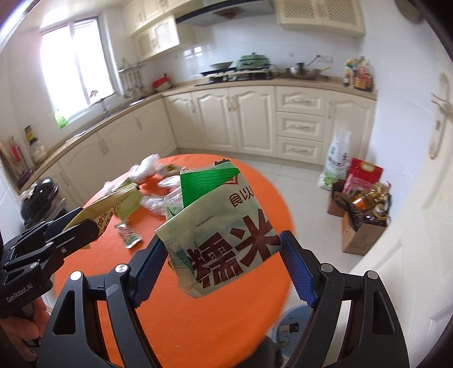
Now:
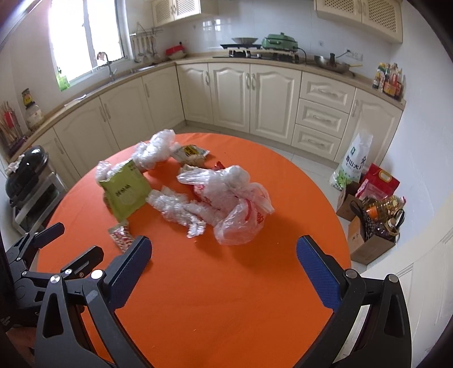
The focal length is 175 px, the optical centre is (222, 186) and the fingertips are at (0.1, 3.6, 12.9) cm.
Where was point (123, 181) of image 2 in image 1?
[123, 192]
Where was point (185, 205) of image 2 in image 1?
[165, 202]
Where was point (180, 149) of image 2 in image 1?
[163, 168]
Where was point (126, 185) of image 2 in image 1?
[126, 195]
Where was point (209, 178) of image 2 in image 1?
[177, 180]
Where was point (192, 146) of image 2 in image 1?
[172, 165]
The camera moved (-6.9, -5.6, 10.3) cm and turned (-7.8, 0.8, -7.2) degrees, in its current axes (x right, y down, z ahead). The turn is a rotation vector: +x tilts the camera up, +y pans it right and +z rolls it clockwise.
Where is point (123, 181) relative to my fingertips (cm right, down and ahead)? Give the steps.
Same point in image 1: (123, 192)
Lens distortion: noticeable, but triangulation still works here
Without the rotation = (123, 192) rotated by (7.8, -0.8, 7.2) degrees = (120, 155)
Disparity in y = 155 - 181 = -26 px
Pixels from centre = 155 - 186 = -31 px
Depth = (focal length * move down - pixels from centre * move ahead) / disparity = (175 * (-5.6) - (-31) * 10.3) / (-26) = (-980 - (-319.3)) / (-26) = -660.7 / (-26) = 25.4 cm
Right of the camera ≈ -16.2 cm
Down from the camera ≈ -0.8 cm
From the fingertips = (right, down, depth) - fingertips = (-16.2, -0.8, 25.4) - (0.1, 3.6, 12.9) = (-16.3, -4.4, 12.5) cm
Between the fingers? no
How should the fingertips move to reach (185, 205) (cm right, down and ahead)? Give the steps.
Same point in image 1: (165, 202)
Lens distortion: small
Without the rotation = (165, 202) rotated by (7.8, -0.8, 7.2) degrees = (162, 171)
Disparity in y = 171 - 205 = -34 px
Pixels from centre = 171 - 186 = -15 px
Depth = (focal length * move down - pixels from centre * move ahead) / disparity = (175 * (-5.6) - (-15) * 10.3) / (-34) = (-980 - (-154.5)) / (-34) = -825.5 / (-34) = 24.3 cm
Right of the camera ≈ -5.2 cm
Down from the camera ≈ 2.8 cm
From the fingertips = (right, down, depth) - fingertips = (-5.2, 2.8, 24.3) - (0.1, 3.6, 12.9) = (-5.3, -0.8, 11.4) cm
Between the fingers? no
